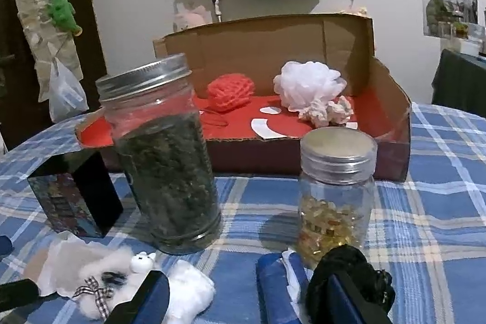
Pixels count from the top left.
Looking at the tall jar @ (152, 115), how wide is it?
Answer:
2.1 inches
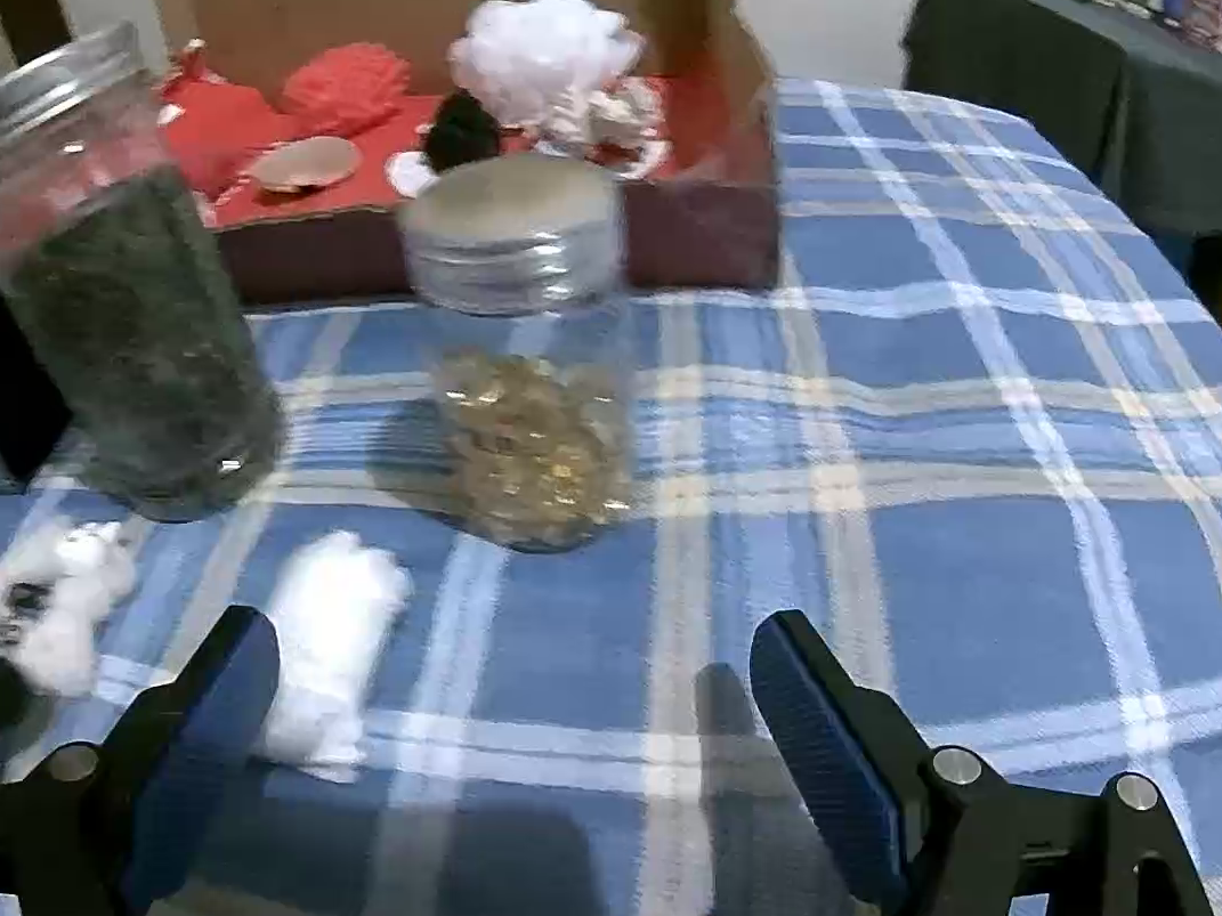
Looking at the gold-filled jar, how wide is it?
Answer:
1.6 inches
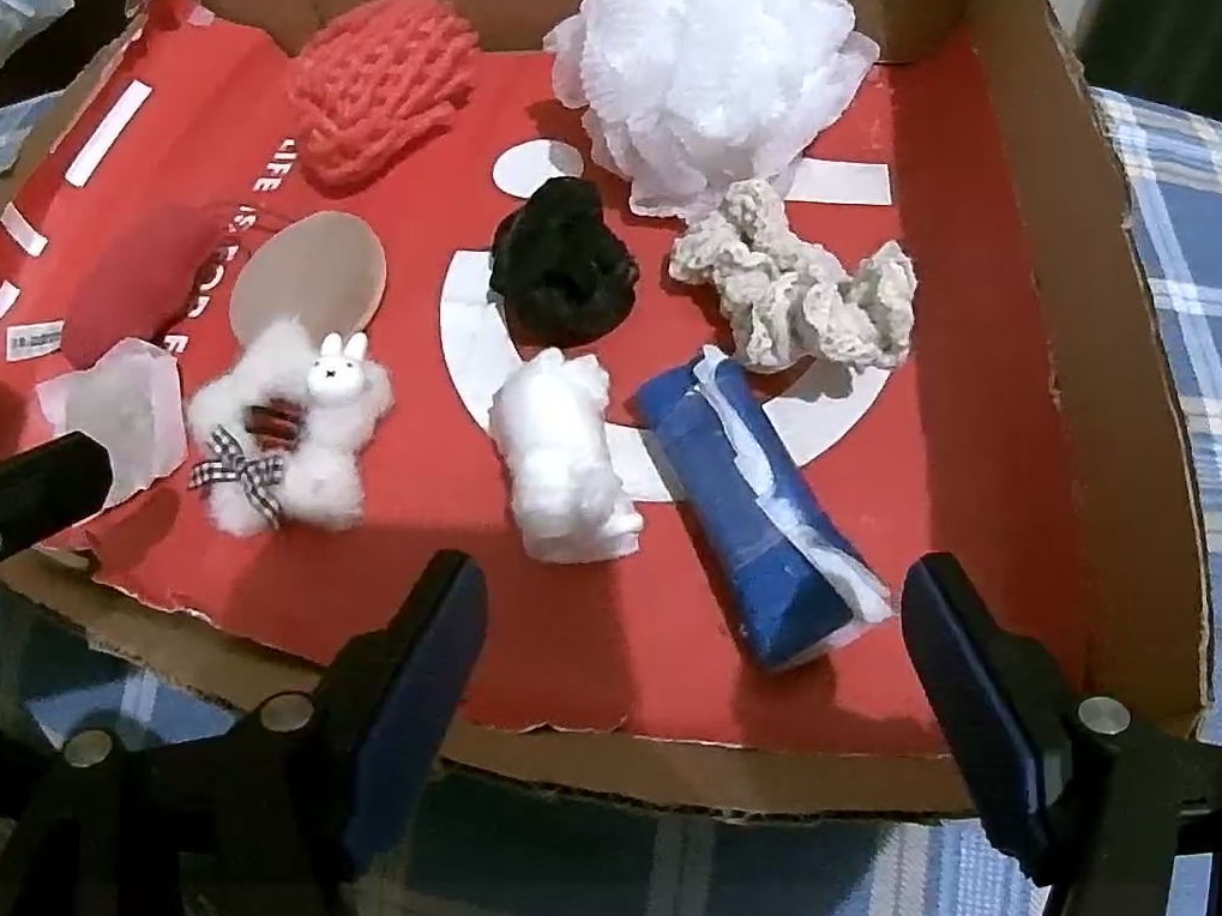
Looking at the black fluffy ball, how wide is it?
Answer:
1.4 inches
